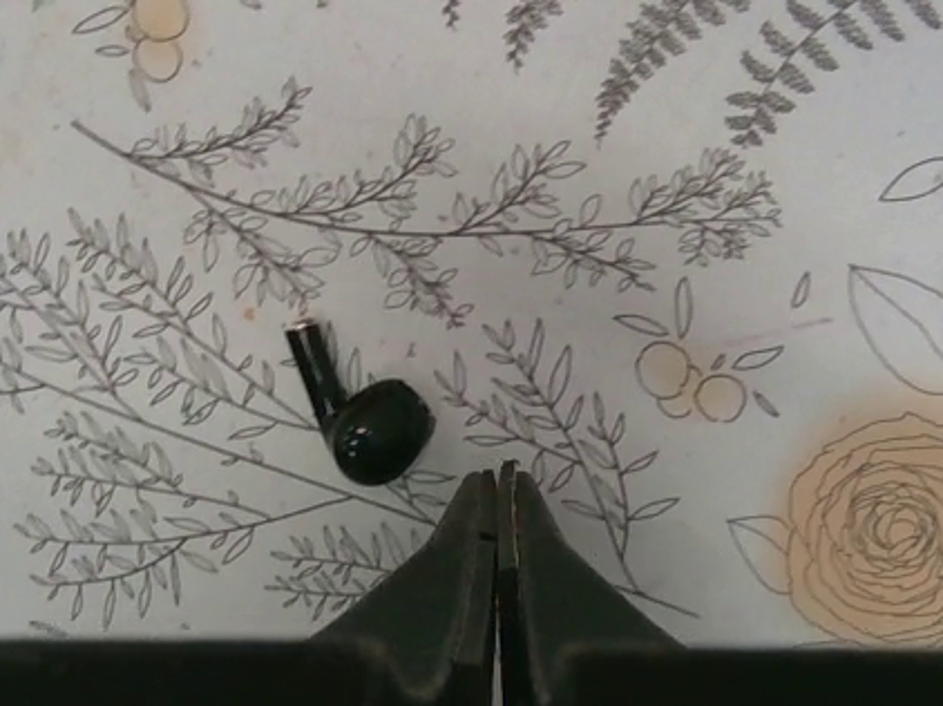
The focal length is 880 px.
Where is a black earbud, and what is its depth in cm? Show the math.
Pixel: (376, 427)
Endpoints: (316, 414), (394, 380)
Size in pixels = √((394 − 316)² + (414 − 380)²) = 85 px
True size ≈ 1.5 cm
Distance from the camera = focal length × true size / size in pixels = 880 × 1.5 / 85 = 15.5 cm
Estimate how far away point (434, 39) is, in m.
0.144
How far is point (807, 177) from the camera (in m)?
0.139
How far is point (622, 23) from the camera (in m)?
0.140
